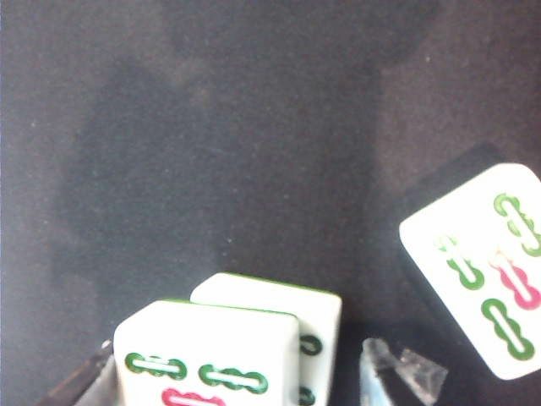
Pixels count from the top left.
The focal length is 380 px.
The spot at (30, 260) sits 158 millimetres from the camera.
The spot at (355, 293) is at a depth of 123 millimetres.
In this image, the depth of the spot at (97, 345) is roughly 153 millimetres.
The spot at (127, 143) is farther from the camera than the spot at (344, 98) by 22 millimetres.
Looking through the camera, the spot at (238, 63) is about 125 millimetres away.
In camera coordinates, the spot at (204, 286) has a depth of 120 millimetres.
The vector from the spot at (30, 260) to the spot at (238, 63) has a length of 116 millimetres.
